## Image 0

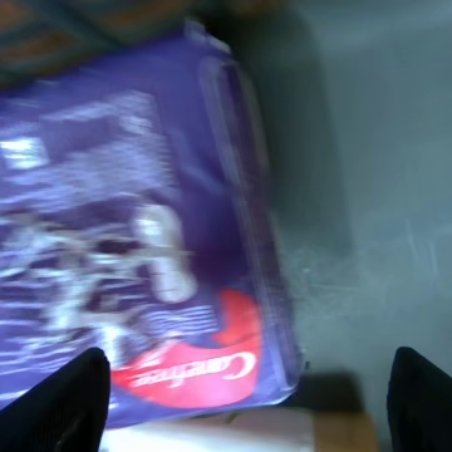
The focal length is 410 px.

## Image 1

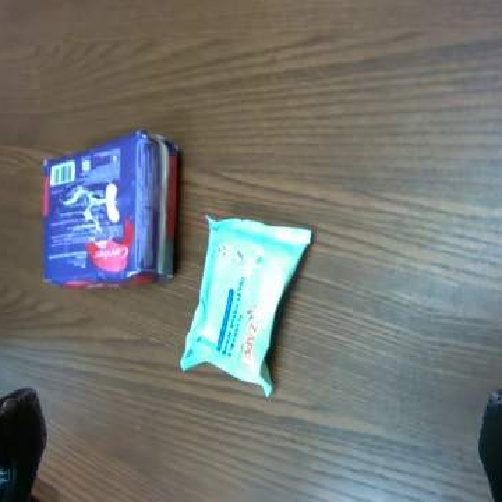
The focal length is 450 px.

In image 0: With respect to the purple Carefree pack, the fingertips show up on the right side of the frame.
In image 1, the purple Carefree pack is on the left.
